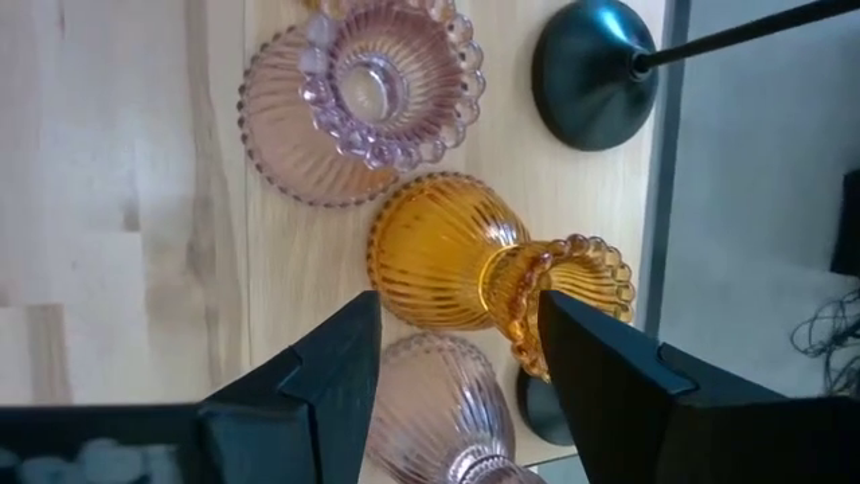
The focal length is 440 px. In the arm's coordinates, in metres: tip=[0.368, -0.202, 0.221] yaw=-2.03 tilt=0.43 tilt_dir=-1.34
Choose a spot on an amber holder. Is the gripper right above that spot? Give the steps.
Amber holder: at (444, 256)
Spot straight below the gripper: (403, 277)
Error right in the image ≈ 0.011 m
Error up in the image ≈ 0.010 m
Image right, in the arm's axes = (cos(yaw), sin(yaw)) = (cos(-2.03), sin(-2.03)) = (-0.443, -0.896)
Image up, in the arm's axes = (-sin(yaw), cos(yaw)) = (0.896, -0.443)
Move = error right × image right + error up × image up = 0.011 × (-0.443, -0.896) + 0.010 × (0.896, -0.443) = (0.004, -0.014) m
Goal = tip + move = (0.368, -0.202) + (0.004, -0.014) = (0.372, -0.216) m
Distance to move = √(0.004² + (-0.014)²) = 0.015 m
Lined up (within 0.02 m)? 0.015 < 0.02, so yes
